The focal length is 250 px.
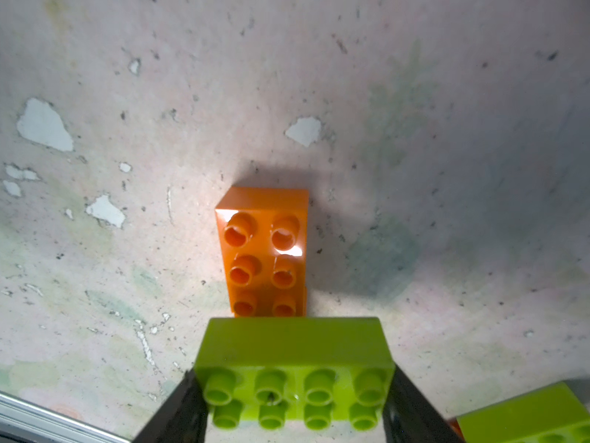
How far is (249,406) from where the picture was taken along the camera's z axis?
7.9 centimetres

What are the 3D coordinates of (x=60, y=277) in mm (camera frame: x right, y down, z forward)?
(-129, 29, 132)

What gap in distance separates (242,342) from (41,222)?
0.119 metres

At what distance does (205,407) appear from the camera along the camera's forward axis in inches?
2.83

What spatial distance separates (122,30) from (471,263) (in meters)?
0.156

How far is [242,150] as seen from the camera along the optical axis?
0.314ft

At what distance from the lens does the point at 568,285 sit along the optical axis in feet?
0.372

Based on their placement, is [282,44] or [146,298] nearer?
[282,44]

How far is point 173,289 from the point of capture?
13.1 cm

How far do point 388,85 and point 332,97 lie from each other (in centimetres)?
1.8

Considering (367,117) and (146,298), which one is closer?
(367,117)

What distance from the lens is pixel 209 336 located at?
7.8cm

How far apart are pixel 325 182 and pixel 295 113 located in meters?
0.026

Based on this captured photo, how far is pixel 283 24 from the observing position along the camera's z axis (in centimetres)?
7.8

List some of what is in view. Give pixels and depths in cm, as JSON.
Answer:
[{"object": "lime-green studded plastic brick", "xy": [295, 346], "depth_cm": 7.5}]

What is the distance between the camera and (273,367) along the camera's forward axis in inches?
2.76

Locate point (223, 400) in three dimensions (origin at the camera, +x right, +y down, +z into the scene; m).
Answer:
(-0.022, 0.051, 0.073)

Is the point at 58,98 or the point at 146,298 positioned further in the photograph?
the point at 146,298
